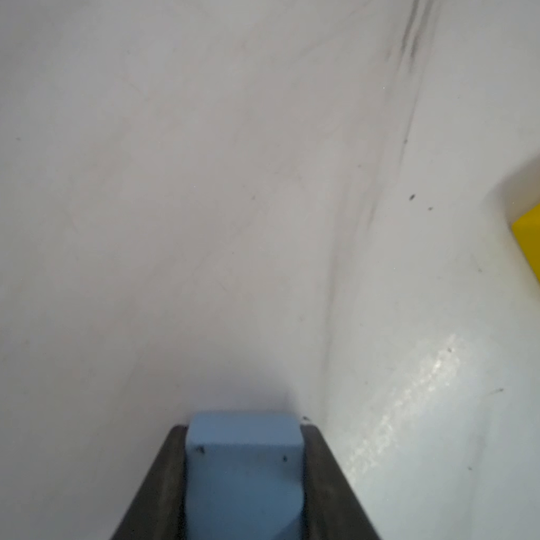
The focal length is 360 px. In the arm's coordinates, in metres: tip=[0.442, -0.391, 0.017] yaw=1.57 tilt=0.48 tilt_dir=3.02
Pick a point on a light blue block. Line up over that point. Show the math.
Light blue block: at (243, 482)
Going straight down, the gripper lands at: (245, 448)
Gap right in the picture ~ -0.002 m
Gap up in the picture ~ -0.001 m
Picture right, in the arm's axes = (cos(yaw), sin(yaw)) = (cos(1.57), sin(1.57)) = (0.001, 1.000)
Picture up, in the arm's axes = (-sin(yaw), cos(yaw)) = (-1.000, 0.001)
Move = gap right * picture right + gap up * picture up = -0.002 * (0.001, 1.000) + (-0.001) * (-1.000, 0.001) = (0.001, -0.002) m
New position = tip + move = (0.442, -0.391) + (0.001, -0.002) = (0.443, -0.393) m
Distance to move = sqrt(0.001**2 + (-0.002)**2) = 0.002 m
Lined up to begin with (within 0.02 m)? 0.002 < 0.02, so yes
